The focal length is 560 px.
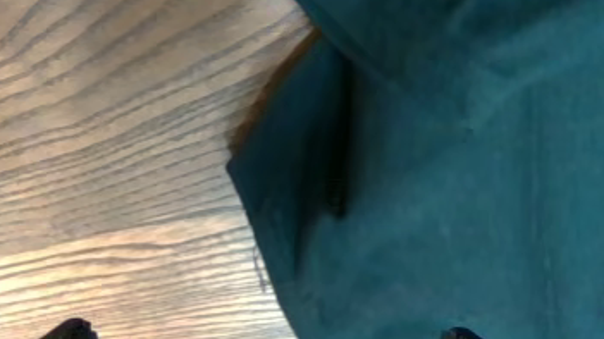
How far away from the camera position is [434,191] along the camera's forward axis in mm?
209

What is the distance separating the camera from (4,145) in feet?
0.701

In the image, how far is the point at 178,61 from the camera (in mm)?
194

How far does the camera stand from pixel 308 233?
22.3 centimetres

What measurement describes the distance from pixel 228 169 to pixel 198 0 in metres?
0.064

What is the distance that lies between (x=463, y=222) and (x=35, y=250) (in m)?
0.183

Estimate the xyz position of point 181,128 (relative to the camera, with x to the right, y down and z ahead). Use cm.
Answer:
(-4.6, -1.6, 20.8)

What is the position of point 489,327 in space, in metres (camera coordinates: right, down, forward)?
(0.081, 0.069, 0.251)

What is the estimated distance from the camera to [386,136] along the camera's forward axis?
0.642ft

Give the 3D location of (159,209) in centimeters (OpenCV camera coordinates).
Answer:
(-5.9, 1.6, 22.9)

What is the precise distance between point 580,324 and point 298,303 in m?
0.125

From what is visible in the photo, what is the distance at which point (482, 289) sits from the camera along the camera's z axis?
240 mm

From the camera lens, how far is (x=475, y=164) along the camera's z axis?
208mm

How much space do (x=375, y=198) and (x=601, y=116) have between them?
84 millimetres

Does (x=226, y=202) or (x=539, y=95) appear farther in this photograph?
(x=226, y=202)

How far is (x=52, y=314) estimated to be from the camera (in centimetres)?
26.4

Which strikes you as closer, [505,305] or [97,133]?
[97,133]

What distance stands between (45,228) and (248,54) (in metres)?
0.121

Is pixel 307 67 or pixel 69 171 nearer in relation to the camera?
pixel 307 67

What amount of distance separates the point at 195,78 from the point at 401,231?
0.319ft

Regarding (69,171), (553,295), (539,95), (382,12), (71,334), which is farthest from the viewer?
(553,295)

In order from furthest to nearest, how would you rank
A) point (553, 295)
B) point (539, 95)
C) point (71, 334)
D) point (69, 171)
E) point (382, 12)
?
point (553, 295), point (69, 171), point (539, 95), point (382, 12), point (71, 334)

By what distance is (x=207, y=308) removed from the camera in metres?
0.259
